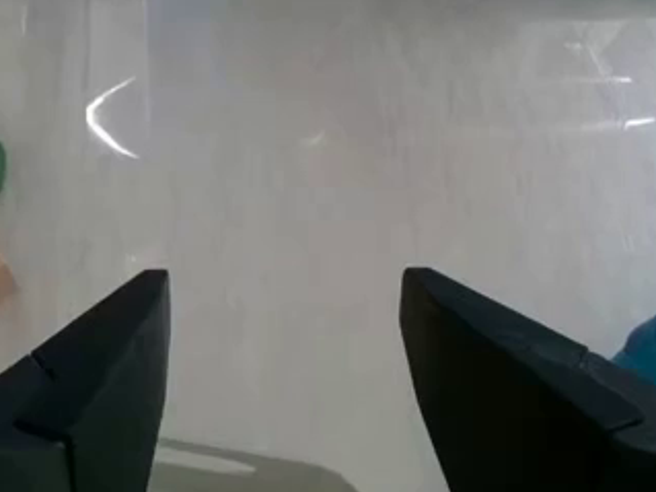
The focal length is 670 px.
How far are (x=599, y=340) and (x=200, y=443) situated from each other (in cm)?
20.3

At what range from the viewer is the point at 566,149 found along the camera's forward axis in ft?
1.342

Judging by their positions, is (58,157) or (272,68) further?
(272,68)

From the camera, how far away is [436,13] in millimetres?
443

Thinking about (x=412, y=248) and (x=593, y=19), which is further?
(x=593, y=19)

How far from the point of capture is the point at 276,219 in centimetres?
35.1

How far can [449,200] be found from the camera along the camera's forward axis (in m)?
0.377

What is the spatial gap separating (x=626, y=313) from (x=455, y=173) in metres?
0.111

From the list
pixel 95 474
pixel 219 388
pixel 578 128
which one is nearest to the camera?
pixel 95 474

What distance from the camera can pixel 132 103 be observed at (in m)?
0.367

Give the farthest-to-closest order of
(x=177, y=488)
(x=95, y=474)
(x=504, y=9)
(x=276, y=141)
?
(x=504, y=9) > (x=276, y=141) > (x=177, y=488) > (x=95, y=474)

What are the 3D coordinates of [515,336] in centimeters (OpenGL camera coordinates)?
(2.2, -1.1, -8.6)

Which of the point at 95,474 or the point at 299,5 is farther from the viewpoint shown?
the point at 299,5

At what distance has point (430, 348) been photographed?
101mm

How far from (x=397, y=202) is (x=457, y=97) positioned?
88 mm

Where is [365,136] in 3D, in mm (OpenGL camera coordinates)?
(20, 63, -386)

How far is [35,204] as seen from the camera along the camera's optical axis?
0.328 meters

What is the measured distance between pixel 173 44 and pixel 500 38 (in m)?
0.211

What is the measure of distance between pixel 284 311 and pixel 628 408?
10.42 inches

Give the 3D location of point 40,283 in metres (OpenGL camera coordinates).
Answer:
(-0.139, -0.018, -0.311)

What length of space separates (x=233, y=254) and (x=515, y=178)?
167mm

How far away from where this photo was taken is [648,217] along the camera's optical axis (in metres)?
0.397

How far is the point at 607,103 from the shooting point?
1.415 ft
